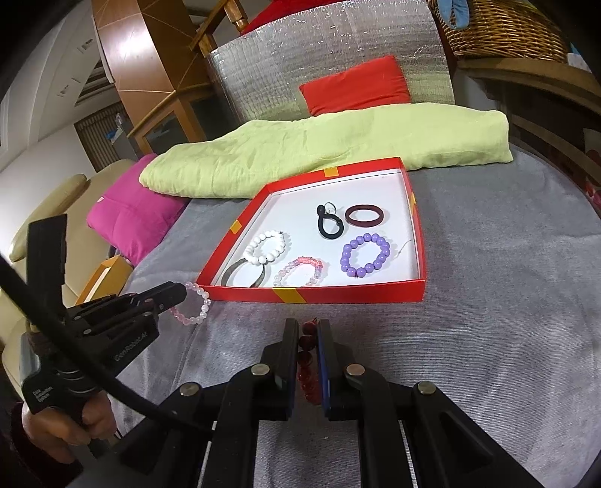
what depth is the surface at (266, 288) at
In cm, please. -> 22.2cm
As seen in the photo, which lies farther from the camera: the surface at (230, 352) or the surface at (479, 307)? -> the surface at (230, 352)
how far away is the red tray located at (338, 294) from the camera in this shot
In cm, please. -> 20.3cm
